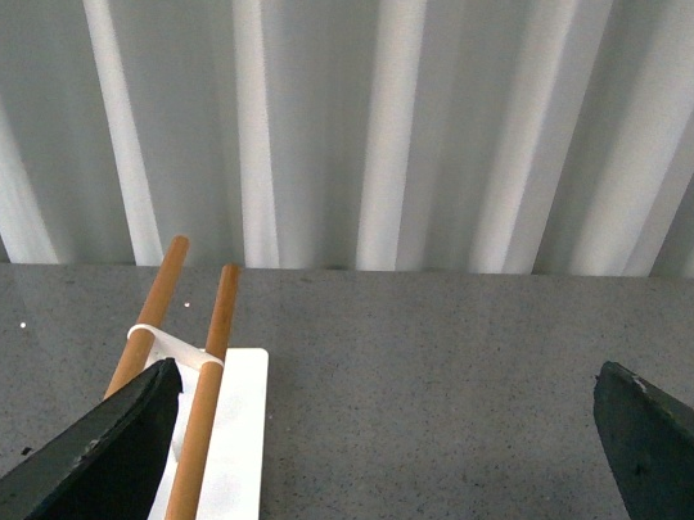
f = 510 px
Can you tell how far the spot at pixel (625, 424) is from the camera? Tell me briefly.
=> 9 cm or so.
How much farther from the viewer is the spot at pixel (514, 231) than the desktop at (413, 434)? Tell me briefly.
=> Roughly 21 cm.
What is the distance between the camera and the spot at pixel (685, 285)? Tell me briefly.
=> Somewhere near 68 cm.
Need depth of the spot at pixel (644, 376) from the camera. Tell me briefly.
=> Depth: 52 cm.
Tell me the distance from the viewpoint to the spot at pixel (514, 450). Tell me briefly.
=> Its depth is about 43 cm.
